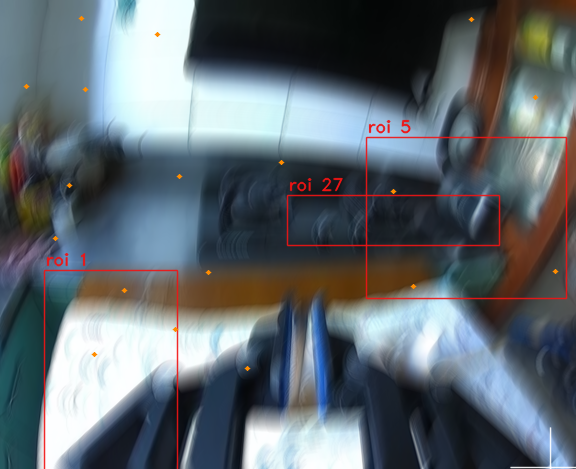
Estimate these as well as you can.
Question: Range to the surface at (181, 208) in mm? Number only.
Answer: 725

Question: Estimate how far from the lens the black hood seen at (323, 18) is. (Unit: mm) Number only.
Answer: 647

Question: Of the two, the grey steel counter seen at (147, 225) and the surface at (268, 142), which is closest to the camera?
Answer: grey steel counter seen at (147, 225)

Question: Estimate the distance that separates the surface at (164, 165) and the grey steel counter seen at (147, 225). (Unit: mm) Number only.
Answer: 328

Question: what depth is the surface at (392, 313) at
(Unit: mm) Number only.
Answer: 475

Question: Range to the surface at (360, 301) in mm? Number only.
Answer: 503

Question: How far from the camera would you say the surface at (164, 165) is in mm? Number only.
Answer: 863

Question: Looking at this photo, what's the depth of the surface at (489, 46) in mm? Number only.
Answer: 769

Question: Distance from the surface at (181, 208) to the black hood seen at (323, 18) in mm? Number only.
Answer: 727

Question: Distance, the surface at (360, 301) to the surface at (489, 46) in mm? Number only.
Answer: 1316

